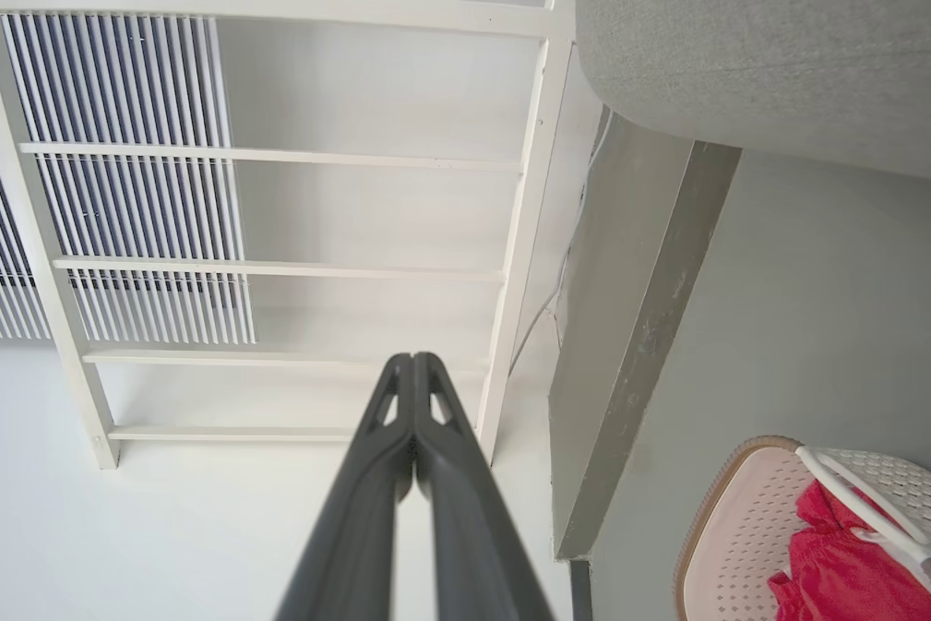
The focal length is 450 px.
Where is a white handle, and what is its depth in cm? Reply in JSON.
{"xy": [817, 459], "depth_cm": 34.1}
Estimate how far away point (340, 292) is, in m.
1.07
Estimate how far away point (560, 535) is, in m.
0.97
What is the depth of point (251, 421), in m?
1.01
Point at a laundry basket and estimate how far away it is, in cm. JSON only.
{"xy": [734, 555], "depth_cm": 47.0}
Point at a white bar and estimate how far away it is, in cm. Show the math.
Location: (33, 149)
Opposite edges: (19, 146), (521, 166)
Size in pixels = sqrt((521 - 19)^2 + (166 - 146)^2) = 502 px
Actual size: about 80.8 cm
Distance from the camera = focal length * actual size / size in pixels = 450 * 80.8 / 502 = 72.4 cm
